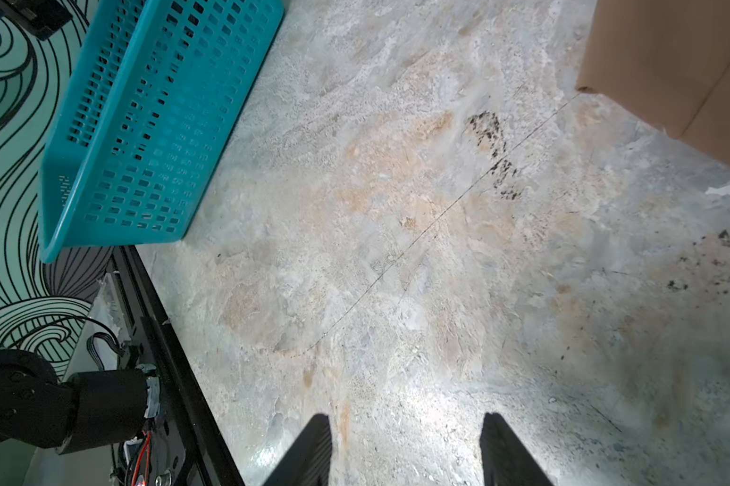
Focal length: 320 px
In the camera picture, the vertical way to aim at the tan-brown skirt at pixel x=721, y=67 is up.
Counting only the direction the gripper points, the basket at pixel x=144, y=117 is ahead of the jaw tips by 24.9 centimetres.
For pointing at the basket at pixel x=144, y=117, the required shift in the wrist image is up.
